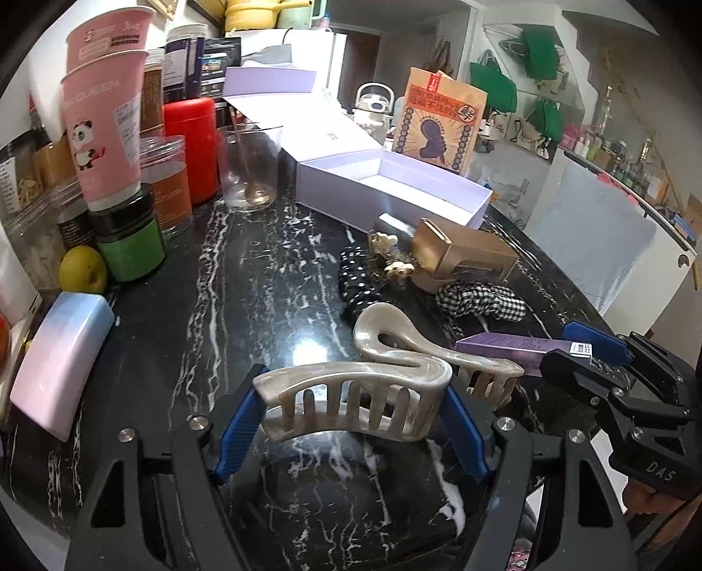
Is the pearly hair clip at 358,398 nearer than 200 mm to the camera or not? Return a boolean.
true
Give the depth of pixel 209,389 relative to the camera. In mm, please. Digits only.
150
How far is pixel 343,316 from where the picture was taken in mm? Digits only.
214
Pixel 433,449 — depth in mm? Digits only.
142
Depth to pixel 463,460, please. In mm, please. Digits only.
72
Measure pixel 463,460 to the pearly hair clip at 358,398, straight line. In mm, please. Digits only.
46
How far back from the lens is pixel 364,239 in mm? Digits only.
305
